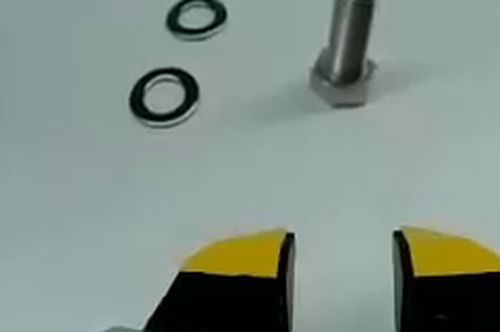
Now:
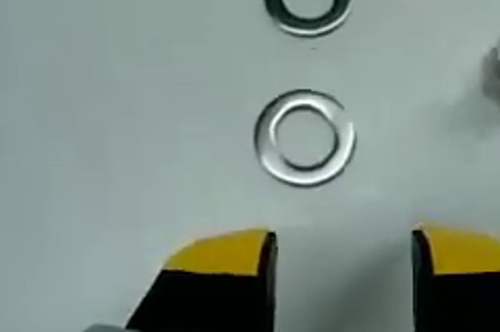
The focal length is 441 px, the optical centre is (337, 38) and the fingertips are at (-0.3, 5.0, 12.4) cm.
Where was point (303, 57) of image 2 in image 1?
[181, 51]
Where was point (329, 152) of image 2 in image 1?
[178, 108]
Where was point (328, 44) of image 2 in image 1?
[201, 46]
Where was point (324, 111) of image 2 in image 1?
[183, 83]
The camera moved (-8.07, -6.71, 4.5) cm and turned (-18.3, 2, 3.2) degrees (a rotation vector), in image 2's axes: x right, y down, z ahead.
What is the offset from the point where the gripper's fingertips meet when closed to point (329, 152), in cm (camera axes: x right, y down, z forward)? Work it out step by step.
Match in image 1: (178, 108)
Lens distortion: small
Corrected for the turn = (178, 108) rotated by (18.3, -2, -3.2) degrees = (161, -25)
Disparity in y = -25 − 152 = -177 px
Pixels from centre = -25 − 38 = -63 px
Depth = (focal length × move down − pixels from centre × move ahead) / disparity = (441 × (-6.71) − (-63) × 4.5) / (-177) = (-2959.11 − (-283.5)) / (-177) = -2675.61 / (-177) = 15.1 cm
Right of the camera = (x − centre x) × depth / focal length = (329 − 337) × 15.1 / 441 = -0.3 cm
Down from the camera = (y − centre y) × depth / focal length = (152 − 38) × 15.1 / 441 = 3.9 cm
Offset = (right, down, depth) − fingertips = (-0.3, 3.9, 15.1) − (-0.3, 5.0, 12.4) = (0.0, -1.1, 2.7) cm
Would closing now pinch that exact spot? no
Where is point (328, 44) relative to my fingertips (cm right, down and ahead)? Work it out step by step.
Match in image 1: (201, 46)
Lens distortion: small
Corrected for the turn = (201, 46) rotated by (18.3, -2, -3.2) degrees = (174, -91)
Disparity in x = 174 − 328 = -154 px
Pixels from centre = 174 − 337 = -163 px
Depth = (focal length × move right − pixels from centre × move ahead) / disparity = (441 × (-8.07) − (-163) × 4.5) / (-154) = (-3558.87 − (-733.5)) / (-154) = -2825.37 / (-154) = 18.3 cm
Right of the camera = (x − centre x) × depth / focal length = (328 − 337) × 18.3 / 441 = -0.4 cm
Down from the camera = (y − centre y) × depth / focal length = (44 − 38) × 18.3 / 441 = 0.2 cm
Offset = (right, down, depth) − fingertips = (-0.4, 0.2, 18.3) − (-0.3, 5.0, 12.4) = (-0.1, -4.8, 5.9) cm
Would closing now pinch that exact spot? no
